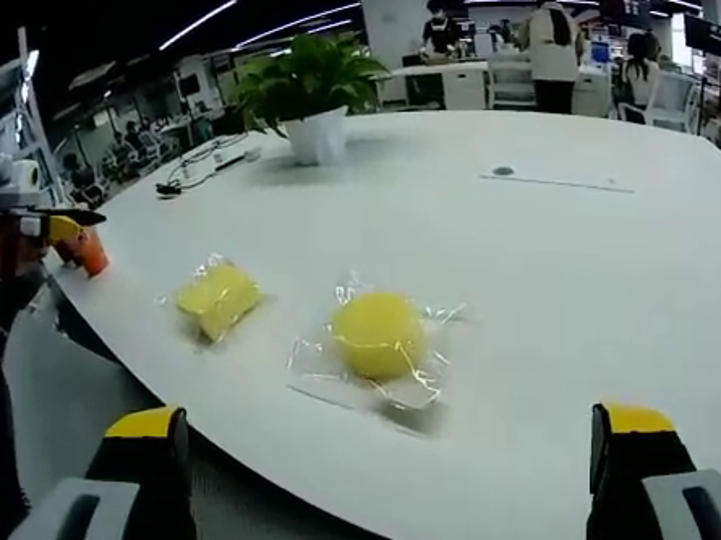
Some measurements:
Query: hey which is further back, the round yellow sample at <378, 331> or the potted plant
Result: potted plant
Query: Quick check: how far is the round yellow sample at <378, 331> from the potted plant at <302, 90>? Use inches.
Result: 24.8
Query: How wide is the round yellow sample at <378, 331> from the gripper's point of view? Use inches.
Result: 2.9
